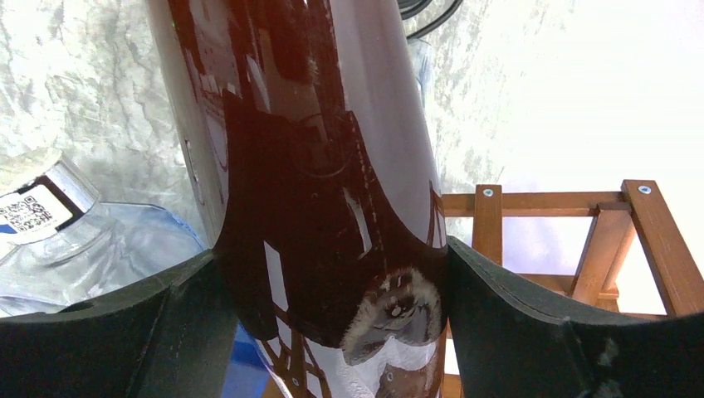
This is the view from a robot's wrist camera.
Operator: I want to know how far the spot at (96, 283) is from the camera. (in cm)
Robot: 13.7 centimetres
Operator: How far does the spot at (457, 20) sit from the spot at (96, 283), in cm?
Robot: 29.4 centimetres
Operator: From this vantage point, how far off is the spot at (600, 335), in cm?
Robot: 4.6 centimetres
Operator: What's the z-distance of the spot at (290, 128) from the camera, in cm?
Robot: 7.6 centimetres
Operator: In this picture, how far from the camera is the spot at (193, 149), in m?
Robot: 0.086 metres
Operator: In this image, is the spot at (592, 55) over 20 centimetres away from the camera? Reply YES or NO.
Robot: YES
